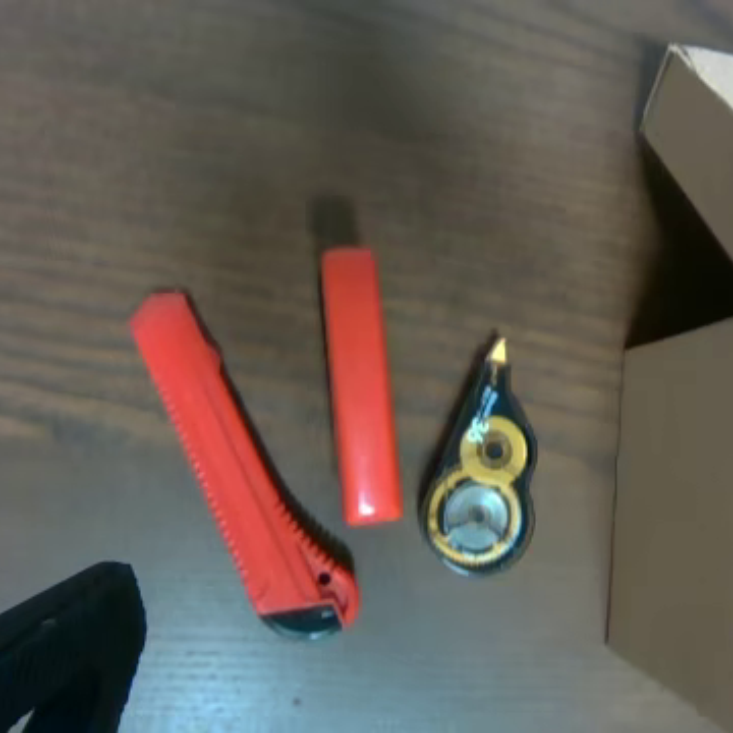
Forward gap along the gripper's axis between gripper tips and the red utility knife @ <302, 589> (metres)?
Roughly 0.117 metres ahead of the tips.
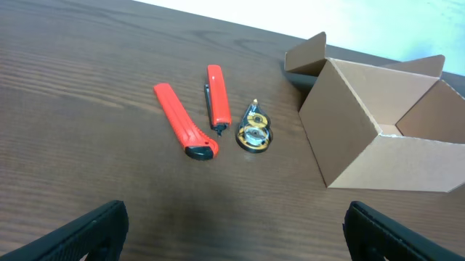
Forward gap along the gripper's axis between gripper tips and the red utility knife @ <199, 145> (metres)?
Roughly 0.162 metres ahead of the tips.
